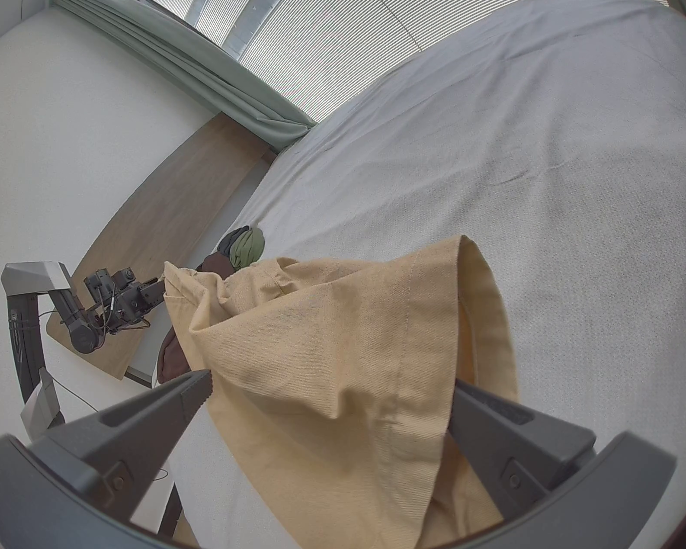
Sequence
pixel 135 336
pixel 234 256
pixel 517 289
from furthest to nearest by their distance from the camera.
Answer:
pixel 135 336 > pixel 234 256 > pixel 517 289

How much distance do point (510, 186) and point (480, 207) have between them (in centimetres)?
3.1

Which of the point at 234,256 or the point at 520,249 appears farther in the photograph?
the point at 234,256

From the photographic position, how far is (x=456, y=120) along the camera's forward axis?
0.246 meters

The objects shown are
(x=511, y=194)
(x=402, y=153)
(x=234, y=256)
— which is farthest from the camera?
(x=234, y=256)

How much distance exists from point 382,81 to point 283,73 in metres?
0.615

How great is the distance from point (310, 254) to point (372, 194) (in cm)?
11.9

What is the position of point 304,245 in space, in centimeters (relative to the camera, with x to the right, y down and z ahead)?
(-6.0, -4.4, 34.3)

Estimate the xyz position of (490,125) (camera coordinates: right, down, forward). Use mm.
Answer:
(171, -162, 198)

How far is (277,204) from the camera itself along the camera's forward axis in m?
0.599

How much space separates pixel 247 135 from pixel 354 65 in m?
0.752

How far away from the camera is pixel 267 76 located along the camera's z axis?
0.918m

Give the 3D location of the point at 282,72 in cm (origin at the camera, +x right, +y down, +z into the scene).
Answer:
(-29.6, -108.1, 89.7)

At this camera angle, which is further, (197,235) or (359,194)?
(197,235)

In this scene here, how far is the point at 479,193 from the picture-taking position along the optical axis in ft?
0.561

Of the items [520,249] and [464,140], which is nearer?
[520,249]

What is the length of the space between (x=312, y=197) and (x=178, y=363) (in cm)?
47.6

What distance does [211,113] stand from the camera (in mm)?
1052

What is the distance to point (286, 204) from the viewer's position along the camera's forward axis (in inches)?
21.21

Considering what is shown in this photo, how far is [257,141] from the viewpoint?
3.957 ft

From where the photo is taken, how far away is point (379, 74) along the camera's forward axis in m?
0.859

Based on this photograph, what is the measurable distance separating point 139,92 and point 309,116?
3.455 feet

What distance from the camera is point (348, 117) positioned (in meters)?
0.658
